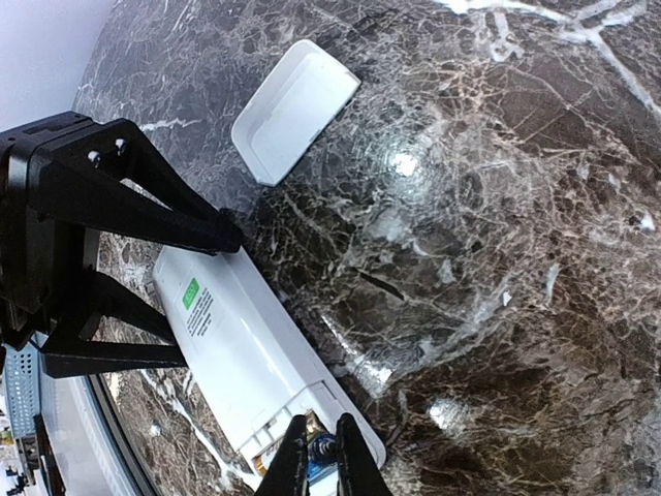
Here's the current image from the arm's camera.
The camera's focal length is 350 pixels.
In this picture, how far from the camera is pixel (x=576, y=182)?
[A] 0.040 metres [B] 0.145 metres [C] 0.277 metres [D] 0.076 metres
D
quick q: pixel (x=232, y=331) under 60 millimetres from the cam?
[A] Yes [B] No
B
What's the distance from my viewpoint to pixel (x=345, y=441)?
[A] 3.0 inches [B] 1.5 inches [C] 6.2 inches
A
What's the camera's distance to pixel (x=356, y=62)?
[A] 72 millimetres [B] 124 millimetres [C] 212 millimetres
B
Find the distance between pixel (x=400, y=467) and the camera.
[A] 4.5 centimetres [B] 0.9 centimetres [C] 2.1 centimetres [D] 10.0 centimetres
D
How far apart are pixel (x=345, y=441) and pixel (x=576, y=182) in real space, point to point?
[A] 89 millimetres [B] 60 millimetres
A
